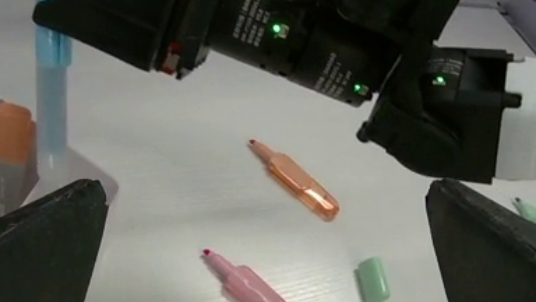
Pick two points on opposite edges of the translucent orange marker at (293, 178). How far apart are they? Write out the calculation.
Actual size ≈ 11.8 cm
Edges: (250, 140), (335, 214)
Size in the image = √((335 - 250)² + (214 - 140)²) = 113 px
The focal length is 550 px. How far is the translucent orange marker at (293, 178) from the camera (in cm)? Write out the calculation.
Distance = focal length · actual size / size in the image = 550 · 11.8 / 113 = 57.4 cm
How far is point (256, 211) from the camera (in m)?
0.526
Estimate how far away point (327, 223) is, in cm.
54.5
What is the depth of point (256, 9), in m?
0.309
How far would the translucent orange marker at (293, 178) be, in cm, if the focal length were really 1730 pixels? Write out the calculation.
Distance = focal length · actual size / size in the image = 1730 · 11.8 / 113 = 180.7 cm
